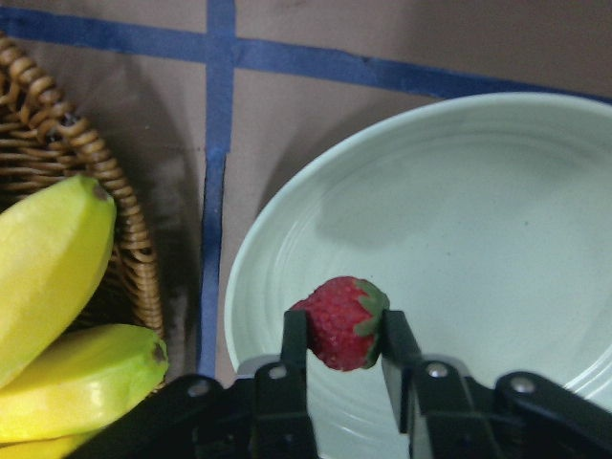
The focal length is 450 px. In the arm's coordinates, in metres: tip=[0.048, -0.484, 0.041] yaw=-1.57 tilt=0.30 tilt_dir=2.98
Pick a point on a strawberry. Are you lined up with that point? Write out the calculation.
Strawberry: at (345, 308)
Spot straight below the gripper: (345, 336)
Gap right in the picture ~ 0.000 m
Gap up in the picture ~ 0.021 m
Picture right, in the arm's axes = (cos(yaw), sin(yaw)) = (cos(-1.57), sin(-1.57)) = (0.001, -1.000)
Picture up, in the arm's axes = (-sin(yaw), cos(yaw)) = (1.000, 0.001)
Move = gap right * picture right + gap up * picture up = 0.000 * (0.001, -1.000) + 0.021 * (1.000, 0.001) = (0.021, 0.000) m
Goal = tip + move = (0.048, -0.484) + (0.021, 0.000) = (0.069, -0.484) m
Distance to move = sqrt(0.021**2 + 0.000**2) = 0.021 m
Lined up (within 0.02 m)? 0.021 >= 0.02, so no
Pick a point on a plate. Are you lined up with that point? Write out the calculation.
Plate: at (469, 205)
Spot straight below the gripper: (345, 336)
Gap right in the picture ~ 0.046 m
Gap up in the picture ~ 0.036 m
Picture right, in the arm's axes = (cos(yaw), sin(yaw)) = (cos(-1.57), sin(-1.57)) = (0.001, -1.000)
Picture up, in the arm's axes = (-sin(yaw), cos(yaw)) = (1.000, 0.001)
Move = gap right * picture right + gap up * picture up = 0.046 * (0.001, -1.000) + 0.036 * (1.000, 0.001) = (0.036, -0.046) m
Goal = tip + move = (0.048, -0.484) + (0.036, -0.046) = (0.084, -0.530) m
Distance to move = sqrt(0.036**2 + (-0.046)**2) = 0.058 m
Lined up (within 0.02 m)? 0.058 >= 0.02, so no
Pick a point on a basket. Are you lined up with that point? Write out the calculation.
Basket: at (50, 143)
Spot straight below the gripper: (345, 336)
Gap right in the picture ~ -0.108 m
Gap up in the picture ~ 0.062 m
Picture right, in the arm's axes = (cos(yaw), sin(yaw)) = (cos(-1.57), sin(-1.57)) = (0.001, -1.000)
Picture up, in the arm's axes = (-sin(yaw), cos(yaw)) = (1.000, 0.001)
Move = gap right * picture right + gap up * picture up = -0.108 * (0.001, -1.000) + 0.062 * (1.000, 0.001) = (0.062, 0.108) m
Goal = tip + move = (0.048, -0.484) + (0.062, 0.108) = (0.110, -0.376) m
Distance to move = sqrt(0.062**2 + 0.108**2) = 0.125 m
Lined up (within 0.02 m)? 0.125 >= 0.02, so no
